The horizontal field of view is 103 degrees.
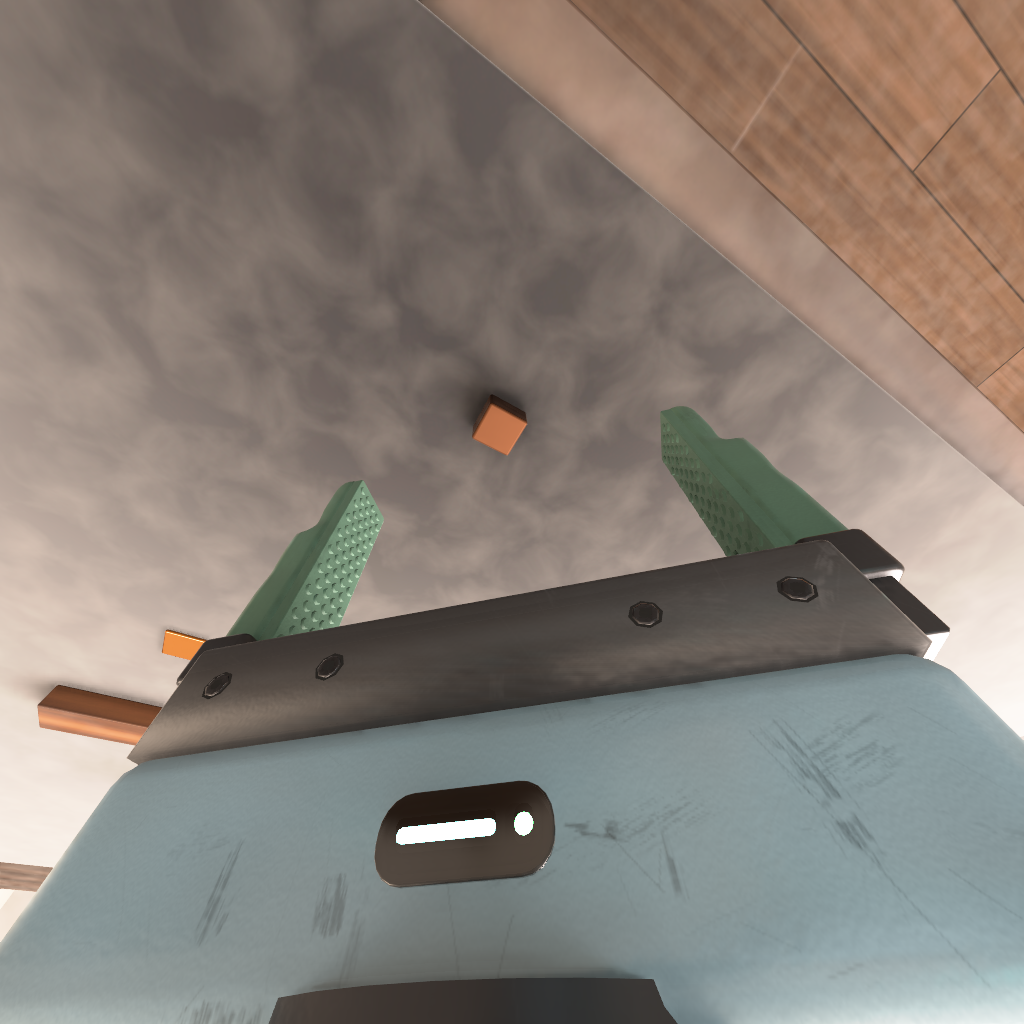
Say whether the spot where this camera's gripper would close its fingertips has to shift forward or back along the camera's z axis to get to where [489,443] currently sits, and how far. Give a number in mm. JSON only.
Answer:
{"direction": "forward", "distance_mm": 135}

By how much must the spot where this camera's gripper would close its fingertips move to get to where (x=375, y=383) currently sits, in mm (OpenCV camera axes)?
(-96, -74, 131)

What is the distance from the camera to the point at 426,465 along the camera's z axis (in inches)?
12.57

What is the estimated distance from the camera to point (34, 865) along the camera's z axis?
746mm

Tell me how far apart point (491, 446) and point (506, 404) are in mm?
32

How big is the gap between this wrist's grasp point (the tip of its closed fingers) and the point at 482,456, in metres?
0.17

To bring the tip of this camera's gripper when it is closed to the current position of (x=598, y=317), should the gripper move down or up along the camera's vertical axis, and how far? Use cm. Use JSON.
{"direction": "up", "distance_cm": 11.2}

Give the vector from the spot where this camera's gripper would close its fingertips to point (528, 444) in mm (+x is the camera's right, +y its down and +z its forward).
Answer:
(13, -36, 161)

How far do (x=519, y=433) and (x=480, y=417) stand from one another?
0.099 ft

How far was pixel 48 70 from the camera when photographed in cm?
19.4

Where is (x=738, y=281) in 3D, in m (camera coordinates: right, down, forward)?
(0.144, -0.147, 0.256)

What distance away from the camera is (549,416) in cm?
30.1

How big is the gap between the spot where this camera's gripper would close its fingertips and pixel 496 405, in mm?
134

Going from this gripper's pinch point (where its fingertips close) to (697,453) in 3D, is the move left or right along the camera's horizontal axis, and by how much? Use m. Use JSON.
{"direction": "right", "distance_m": 0.052}

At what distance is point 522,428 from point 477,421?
0.03 m

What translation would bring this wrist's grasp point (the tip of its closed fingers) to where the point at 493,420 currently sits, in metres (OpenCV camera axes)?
(-0.012, -0.047, 0.126)

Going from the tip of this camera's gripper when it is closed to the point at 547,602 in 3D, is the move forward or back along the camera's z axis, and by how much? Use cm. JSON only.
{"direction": "back", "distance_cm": 8.7}

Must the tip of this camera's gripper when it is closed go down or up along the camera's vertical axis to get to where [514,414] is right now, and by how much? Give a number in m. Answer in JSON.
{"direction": "up", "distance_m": 0.051}

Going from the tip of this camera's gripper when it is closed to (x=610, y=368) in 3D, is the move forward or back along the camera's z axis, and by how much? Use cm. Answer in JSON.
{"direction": "forward", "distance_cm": 13.1}

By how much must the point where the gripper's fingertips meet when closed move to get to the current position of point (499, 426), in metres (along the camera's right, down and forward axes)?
(-0.008, -0.044, 0.128)
